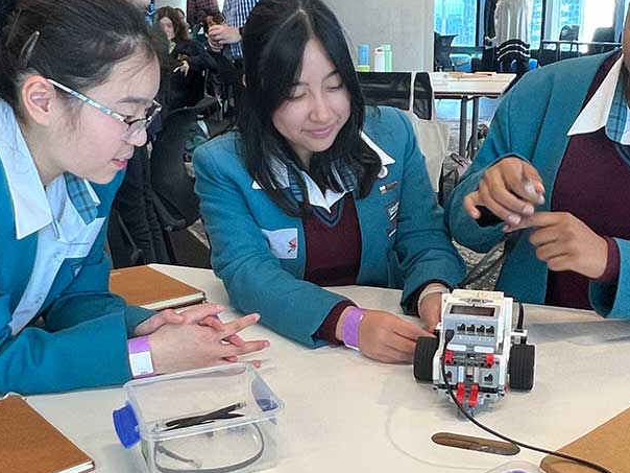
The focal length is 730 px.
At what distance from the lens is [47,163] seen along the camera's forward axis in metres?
1.17

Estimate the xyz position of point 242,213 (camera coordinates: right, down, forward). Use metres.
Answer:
(-0.14, -0.04, 1.40)

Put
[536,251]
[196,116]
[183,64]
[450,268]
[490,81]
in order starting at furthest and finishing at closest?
[490,81] > [183,64] > [196,116] > [450,268] > [536,251]

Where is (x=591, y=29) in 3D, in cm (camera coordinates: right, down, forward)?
(377, -281, 958)

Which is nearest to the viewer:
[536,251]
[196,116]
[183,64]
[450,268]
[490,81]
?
[536,251]

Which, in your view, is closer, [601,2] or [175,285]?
[175,285]

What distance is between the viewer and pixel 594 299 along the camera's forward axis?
114cm

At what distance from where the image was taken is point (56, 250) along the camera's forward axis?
118cm

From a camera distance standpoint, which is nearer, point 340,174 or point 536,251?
point 536,251

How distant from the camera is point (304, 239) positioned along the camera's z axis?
1432 mm

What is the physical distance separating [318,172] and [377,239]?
0.61 ft

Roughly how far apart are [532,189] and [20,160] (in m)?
0.76

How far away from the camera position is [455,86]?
4.85 meters

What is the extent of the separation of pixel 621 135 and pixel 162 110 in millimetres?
798

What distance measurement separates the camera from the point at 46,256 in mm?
1172

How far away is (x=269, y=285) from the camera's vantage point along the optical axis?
4.07ft

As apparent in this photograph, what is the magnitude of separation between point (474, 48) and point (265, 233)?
10178 mm

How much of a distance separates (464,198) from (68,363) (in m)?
0.68

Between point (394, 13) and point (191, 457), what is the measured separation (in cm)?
571

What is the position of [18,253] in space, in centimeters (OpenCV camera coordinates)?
(-44, 2, 113)

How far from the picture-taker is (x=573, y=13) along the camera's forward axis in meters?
9.72

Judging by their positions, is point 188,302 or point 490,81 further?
point 490,81

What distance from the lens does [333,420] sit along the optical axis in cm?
93
